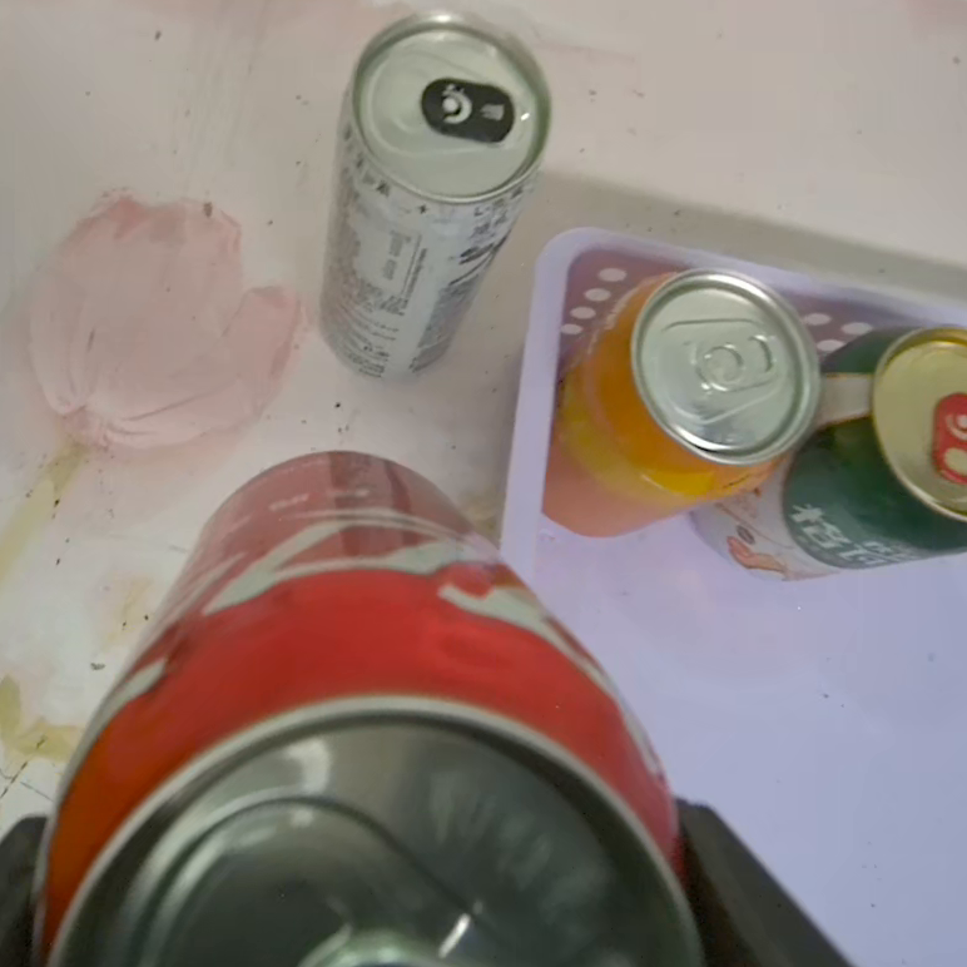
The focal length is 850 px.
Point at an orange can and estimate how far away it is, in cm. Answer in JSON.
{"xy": [689, 388], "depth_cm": 23.6}
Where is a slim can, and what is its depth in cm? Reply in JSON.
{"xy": [446, 107], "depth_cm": 22.0}
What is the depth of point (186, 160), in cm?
37.2
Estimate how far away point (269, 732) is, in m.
0.068
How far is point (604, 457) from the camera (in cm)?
25.7
